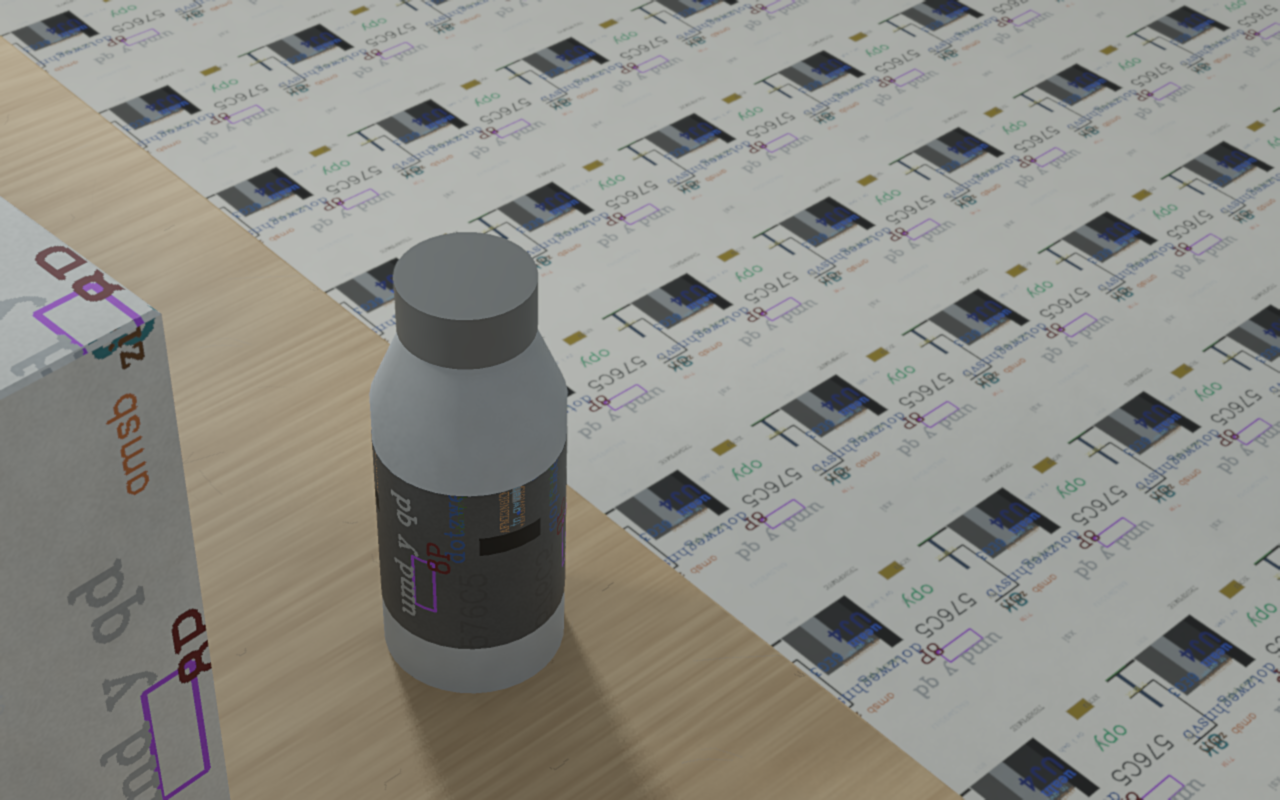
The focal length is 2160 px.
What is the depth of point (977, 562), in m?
1.403
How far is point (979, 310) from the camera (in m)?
1.605
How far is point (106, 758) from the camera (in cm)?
33.3
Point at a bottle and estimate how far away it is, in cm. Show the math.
Location: (470, 468)
Opposite edges: (373, 462), (566, 462)
Apparent size = 566 - 373 = 193 px
Physical size: about 4.2 cm
Depth = focal length * physical size / apparent size = 2160 * 4.2 / 193 = 47.0 cm
